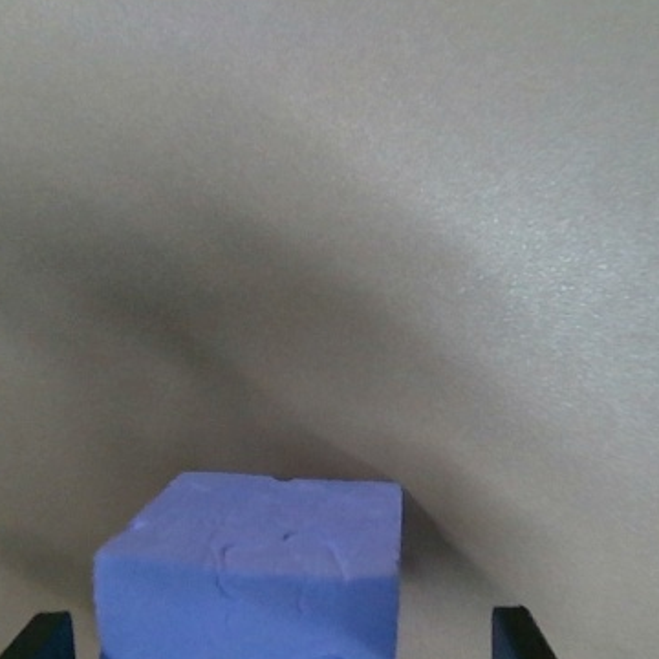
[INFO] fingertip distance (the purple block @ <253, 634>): 36 mm
